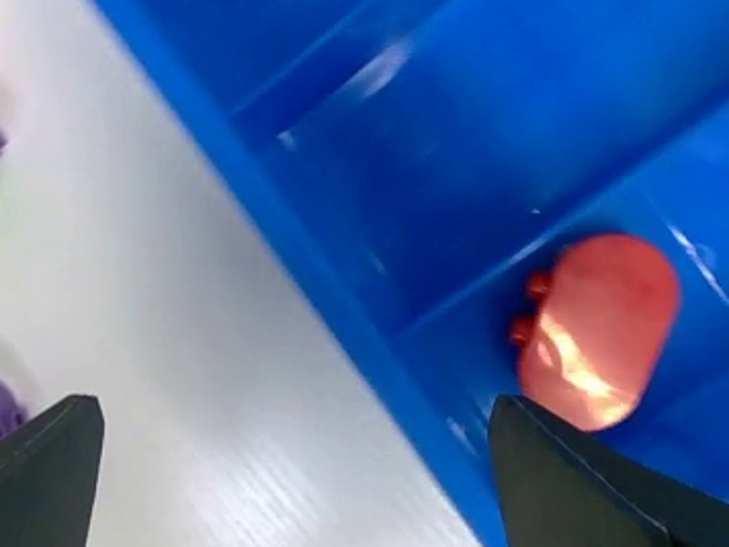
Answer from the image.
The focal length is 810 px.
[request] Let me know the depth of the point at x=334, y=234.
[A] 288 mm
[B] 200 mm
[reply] A
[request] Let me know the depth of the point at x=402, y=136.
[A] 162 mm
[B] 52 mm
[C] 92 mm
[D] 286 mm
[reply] D
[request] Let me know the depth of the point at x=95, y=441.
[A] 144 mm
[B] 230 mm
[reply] A
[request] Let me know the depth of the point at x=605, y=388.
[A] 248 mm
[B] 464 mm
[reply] A
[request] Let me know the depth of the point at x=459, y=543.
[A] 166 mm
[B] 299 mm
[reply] B
